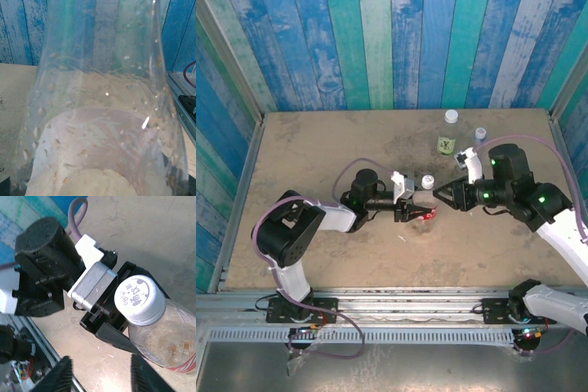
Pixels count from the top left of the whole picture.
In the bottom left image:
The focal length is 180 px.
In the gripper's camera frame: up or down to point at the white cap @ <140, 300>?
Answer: up
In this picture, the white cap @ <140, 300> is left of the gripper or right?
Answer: right
